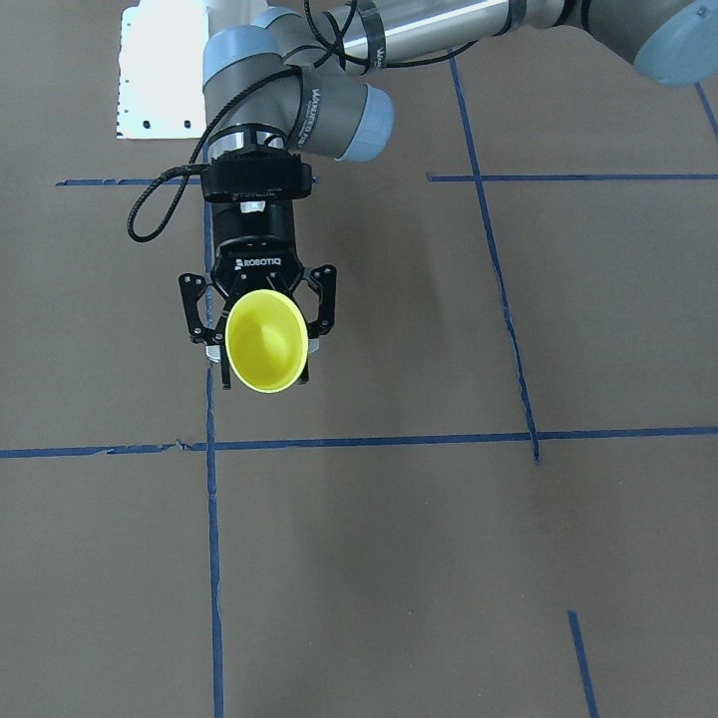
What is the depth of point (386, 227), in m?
0.975
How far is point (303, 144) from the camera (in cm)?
67.2
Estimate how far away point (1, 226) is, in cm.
95.3
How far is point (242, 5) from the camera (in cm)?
94.1
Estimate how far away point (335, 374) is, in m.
0.883
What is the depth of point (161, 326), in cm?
90.0
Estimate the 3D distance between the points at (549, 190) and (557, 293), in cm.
17.5
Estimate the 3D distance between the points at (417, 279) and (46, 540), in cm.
58.1
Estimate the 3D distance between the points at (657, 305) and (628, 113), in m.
0.343
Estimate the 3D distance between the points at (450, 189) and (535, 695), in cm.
67.0
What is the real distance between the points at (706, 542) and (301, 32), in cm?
74.8
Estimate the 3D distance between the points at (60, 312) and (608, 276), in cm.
75.3
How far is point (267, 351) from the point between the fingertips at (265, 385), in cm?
5.1
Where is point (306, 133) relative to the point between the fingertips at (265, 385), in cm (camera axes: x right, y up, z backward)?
4.0, 24.0, -5.3
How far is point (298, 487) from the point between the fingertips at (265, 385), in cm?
25.2
